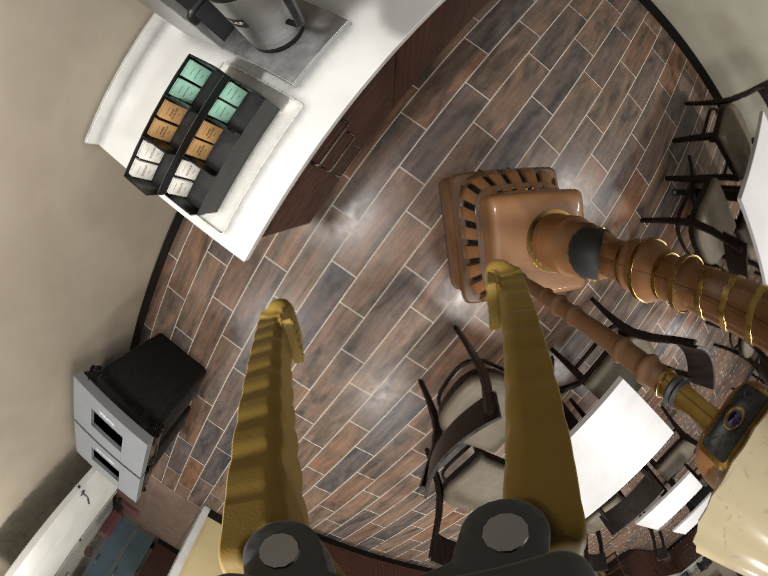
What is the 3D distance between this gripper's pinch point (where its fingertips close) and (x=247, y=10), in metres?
0.640

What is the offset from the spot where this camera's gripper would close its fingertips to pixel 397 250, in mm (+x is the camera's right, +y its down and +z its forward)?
(66, -209, 1421)

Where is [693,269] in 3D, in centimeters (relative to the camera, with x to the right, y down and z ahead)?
(53.1, -3.2, 35.6)

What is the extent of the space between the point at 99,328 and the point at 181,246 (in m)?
0.721

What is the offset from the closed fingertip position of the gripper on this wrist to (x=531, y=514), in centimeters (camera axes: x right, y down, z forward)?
(2.4, 3.2, -18.7)

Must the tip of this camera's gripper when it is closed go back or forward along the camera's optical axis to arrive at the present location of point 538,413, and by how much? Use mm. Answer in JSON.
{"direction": "back", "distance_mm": 154}

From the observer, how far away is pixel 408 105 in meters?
1.449

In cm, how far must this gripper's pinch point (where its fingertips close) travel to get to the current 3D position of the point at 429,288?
149.4

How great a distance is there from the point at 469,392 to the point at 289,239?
119.6 cm

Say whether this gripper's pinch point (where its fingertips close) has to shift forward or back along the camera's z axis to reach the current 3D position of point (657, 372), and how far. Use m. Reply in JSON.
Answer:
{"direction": "forward", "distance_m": 0.071}

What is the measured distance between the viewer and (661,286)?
0.432m

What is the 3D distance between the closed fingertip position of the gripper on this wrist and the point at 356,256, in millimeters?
1451

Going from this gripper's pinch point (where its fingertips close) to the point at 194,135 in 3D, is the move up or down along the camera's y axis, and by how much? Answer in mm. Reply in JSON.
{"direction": "up", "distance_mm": 363}

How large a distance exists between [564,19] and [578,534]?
7.762ft

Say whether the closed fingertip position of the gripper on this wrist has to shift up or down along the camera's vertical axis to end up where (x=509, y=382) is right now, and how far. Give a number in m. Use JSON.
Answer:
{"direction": "down", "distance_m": 0.021}

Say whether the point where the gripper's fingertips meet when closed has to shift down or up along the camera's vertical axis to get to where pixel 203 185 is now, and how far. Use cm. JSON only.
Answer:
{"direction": "up", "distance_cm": 26.6}

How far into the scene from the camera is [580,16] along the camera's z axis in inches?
47.75

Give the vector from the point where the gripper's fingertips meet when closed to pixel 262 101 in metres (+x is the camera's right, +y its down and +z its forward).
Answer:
(-0.290, -0.449, 0.381)

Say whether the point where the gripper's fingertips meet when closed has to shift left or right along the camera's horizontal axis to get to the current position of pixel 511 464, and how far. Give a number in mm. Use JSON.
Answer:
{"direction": "right", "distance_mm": 27}

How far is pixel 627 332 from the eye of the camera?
1.302m
